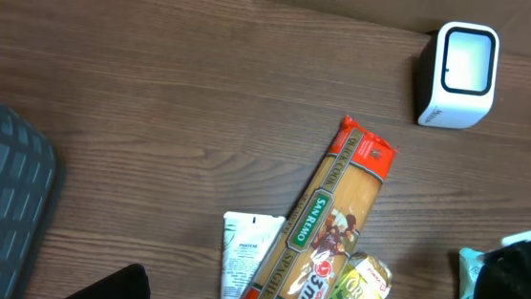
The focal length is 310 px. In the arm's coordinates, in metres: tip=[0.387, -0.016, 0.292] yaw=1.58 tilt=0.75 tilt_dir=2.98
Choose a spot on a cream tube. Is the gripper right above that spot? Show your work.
Cream tube: pixel (251, 229)
Spot straight below the gripper: (268, 267)
Offset right in the image ≈ -0.021 m
Offset up in the image ≈ 0.042 m
Image right, in the arm's axes = (cos(yaw), sin(yaw)) = (cos(1.58), sin(1.58)) = (-0.009, 1.000)
Image up, in the arm's axes = (-sin(yaw), cos(yaw)) = (-1.000, -0.009)
Move = offset right × image right + offset up × image up = -0.021 × (-0.009, 1.000) + 0.042 × (-1.000, -0.009) = (-0.042, -0.021) m
Target = tip + move = (0.387, -0.016) + (-0.042, -0.021) = (0.345, -0.037) m
Distance to move = √((-0.042)² + (-0.021)²) = 0.047 m
Lined up (within 0.02 m)? 0.047 ≥ 0.02, so no
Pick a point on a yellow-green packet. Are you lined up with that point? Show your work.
Yellow-green packet: pixel (361, 288)
Spot straight below the gripper: (268, 267)
Offset right in the image ≈ 0.104 m
Offset up in the image ≈ -0.021 m
Image right, in the arm's axes = (cos(yaw), sin(yaw)) = (cos(1.58), sin(1.58)) = (-0.009, 1.000)
Image up, in the arm's axes = (-sin(yaw), cos(yaw)) = (-1.000, -0.009)
Move = offset right × image right + offset up × image up = 0.104 × (-0.009, 1.000) + (-0.021) × (-1.000, -0.009) = (0.020, 0.104) m
Target = tip + move = (0.387, -0.016) + (0.020, 0.104) = (0.407, 0.088) m
Distance to move = √(0.020² + 0.104²) = 0.106 m
Lined up (within 0.02 m)? 0.106 ≥ 0.02, so no
